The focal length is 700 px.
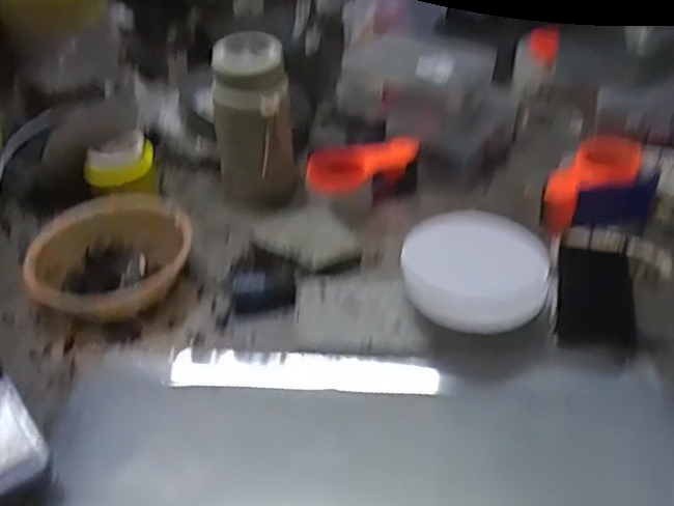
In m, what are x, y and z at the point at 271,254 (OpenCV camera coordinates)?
(-0.080, 0.002, 0.854)

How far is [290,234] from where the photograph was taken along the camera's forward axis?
0.834 metres

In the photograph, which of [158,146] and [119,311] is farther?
[158,146]

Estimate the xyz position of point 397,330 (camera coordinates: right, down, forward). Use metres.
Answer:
(0.063, 0.080, 0.728)

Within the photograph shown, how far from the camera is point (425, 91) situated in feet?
3.111

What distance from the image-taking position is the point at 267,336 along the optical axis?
76.7 cm

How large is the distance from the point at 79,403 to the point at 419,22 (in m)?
0.962

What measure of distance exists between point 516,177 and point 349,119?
286 millimetres

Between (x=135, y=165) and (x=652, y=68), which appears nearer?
(x=135, y=165)

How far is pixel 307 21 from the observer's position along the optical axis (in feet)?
3.849

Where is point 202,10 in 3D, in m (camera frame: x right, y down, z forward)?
(-0.238, -0.429, 1.245)

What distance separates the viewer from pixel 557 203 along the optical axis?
84.9cm

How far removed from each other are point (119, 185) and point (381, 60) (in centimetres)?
39.7

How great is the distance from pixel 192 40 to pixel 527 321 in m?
0.858

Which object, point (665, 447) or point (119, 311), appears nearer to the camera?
point (665, 447)

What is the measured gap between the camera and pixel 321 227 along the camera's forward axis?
2.794 ft

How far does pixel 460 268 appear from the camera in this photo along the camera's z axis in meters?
0.712

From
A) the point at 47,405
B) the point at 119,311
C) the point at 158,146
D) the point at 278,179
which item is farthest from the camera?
the point at 158,146

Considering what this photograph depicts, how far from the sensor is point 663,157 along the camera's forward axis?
984mm

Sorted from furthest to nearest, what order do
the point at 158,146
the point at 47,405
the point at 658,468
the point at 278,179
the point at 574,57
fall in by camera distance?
the point at 574,57
the point at 158,146
the point at 278,179
the point at 47,405
the point at 658,468

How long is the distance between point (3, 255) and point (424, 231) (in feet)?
1.829

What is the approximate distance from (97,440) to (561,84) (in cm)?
92.2

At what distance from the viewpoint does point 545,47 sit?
1.189 meters
